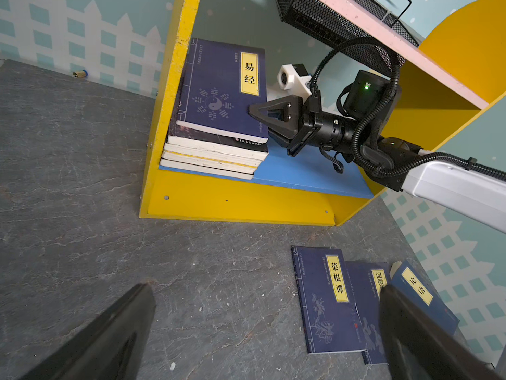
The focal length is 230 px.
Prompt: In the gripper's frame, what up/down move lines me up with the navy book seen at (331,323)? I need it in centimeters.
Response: Down 37 cm

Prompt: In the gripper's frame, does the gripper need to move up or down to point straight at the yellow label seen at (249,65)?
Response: Up

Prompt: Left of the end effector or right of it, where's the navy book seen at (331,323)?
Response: Right

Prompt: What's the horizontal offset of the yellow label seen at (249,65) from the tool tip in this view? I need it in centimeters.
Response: Left 2 cm

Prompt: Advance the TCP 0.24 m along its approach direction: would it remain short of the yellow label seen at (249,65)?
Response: Yes

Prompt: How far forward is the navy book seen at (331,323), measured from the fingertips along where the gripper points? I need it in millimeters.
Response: Approx. 212 mm

